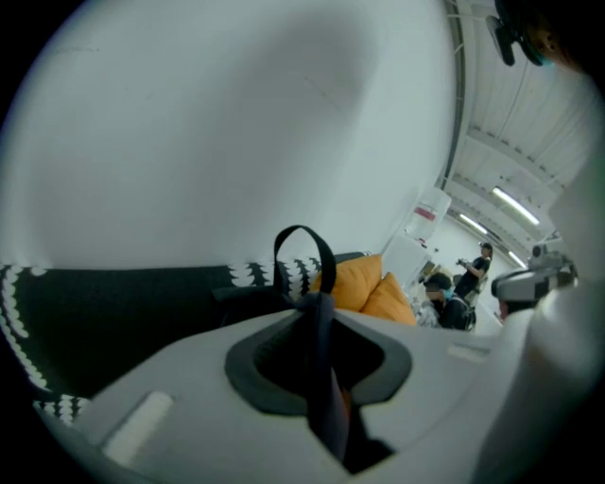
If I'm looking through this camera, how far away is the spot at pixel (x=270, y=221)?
302 millimeters
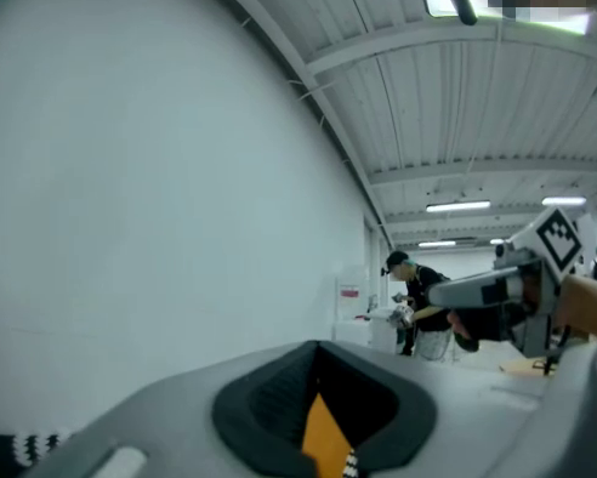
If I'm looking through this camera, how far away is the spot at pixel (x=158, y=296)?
563 millimeters
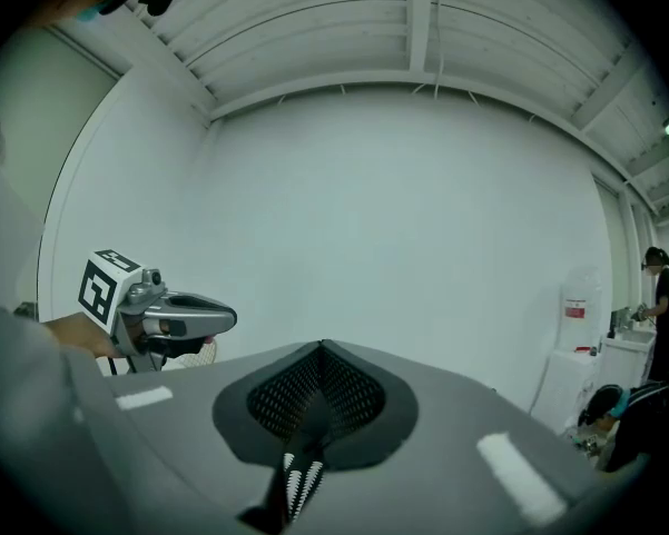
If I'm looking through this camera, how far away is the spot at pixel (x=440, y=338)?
860 millimeters
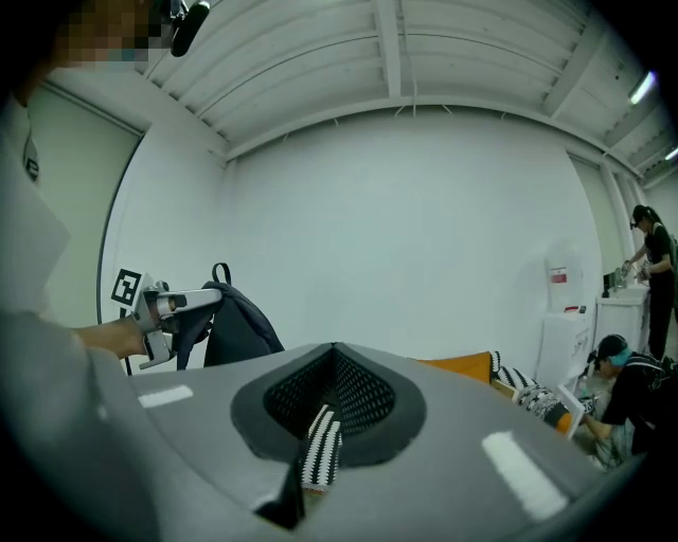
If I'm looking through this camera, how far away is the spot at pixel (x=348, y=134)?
1406 millimeters
